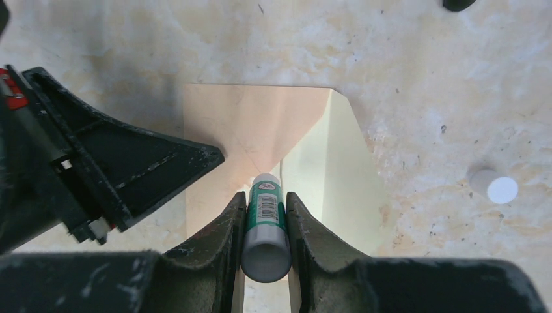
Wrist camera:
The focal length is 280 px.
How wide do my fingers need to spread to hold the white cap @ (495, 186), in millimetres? approximately 17mm
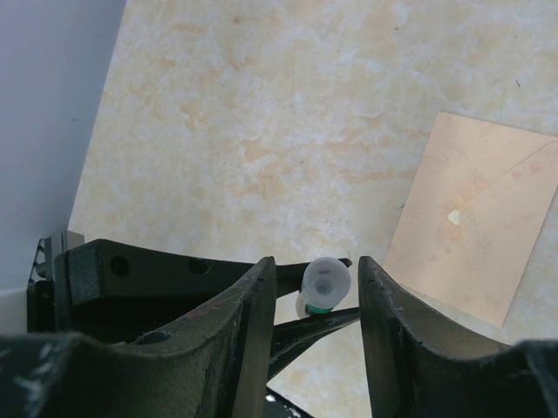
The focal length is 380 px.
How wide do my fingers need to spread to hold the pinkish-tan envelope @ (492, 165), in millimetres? approximately 111mm
